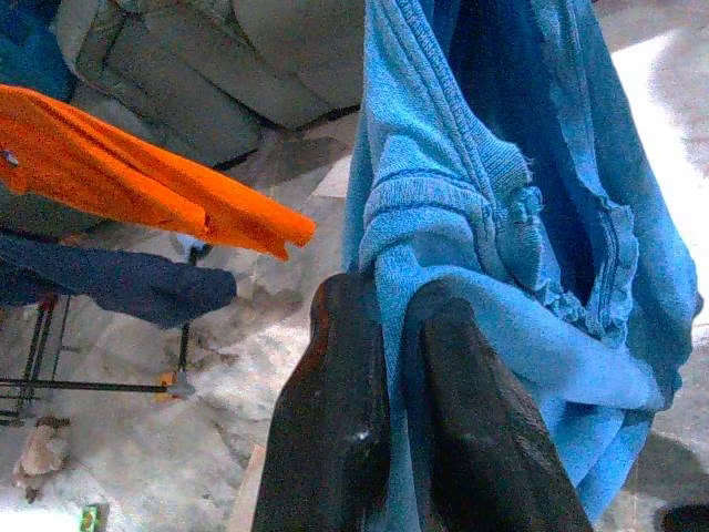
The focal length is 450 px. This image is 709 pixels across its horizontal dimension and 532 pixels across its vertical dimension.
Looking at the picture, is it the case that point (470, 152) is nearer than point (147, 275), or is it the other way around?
point (470, 152)

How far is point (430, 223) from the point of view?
94 millimetres

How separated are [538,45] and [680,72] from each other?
2.901 ft

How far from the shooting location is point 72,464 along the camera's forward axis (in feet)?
4.098

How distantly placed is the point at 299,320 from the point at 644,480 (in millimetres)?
673

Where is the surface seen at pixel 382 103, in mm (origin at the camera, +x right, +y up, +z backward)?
(6, 38, -103)

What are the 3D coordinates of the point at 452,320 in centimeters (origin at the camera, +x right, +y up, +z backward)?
(1.6, -0.9, -7.5)

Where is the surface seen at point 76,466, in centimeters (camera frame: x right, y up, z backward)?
(-77.6, -55.3, -123.6)

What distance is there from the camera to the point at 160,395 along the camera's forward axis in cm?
115.6

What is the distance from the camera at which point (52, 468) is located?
1.230 meters

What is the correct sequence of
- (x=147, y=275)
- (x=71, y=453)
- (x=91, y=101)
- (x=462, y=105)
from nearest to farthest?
(x=462, y=105), (x=147, y=275), (x=91, y=101), (x=71, y=453)

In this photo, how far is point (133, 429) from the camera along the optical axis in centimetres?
116.8

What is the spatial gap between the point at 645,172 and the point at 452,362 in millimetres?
169

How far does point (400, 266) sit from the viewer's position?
0.086 metres

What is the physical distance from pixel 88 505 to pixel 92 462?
10.4 centimetres

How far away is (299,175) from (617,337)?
3.433ft

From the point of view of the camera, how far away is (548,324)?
0.118m

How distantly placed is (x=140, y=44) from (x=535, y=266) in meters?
1.040

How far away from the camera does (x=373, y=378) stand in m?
0.065

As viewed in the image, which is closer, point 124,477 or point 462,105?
point 462,105

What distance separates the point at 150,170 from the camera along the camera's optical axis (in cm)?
63.6

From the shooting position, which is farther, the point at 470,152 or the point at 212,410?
the point at 212,410

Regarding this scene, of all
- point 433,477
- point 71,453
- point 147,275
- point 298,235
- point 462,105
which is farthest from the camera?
point 71,453
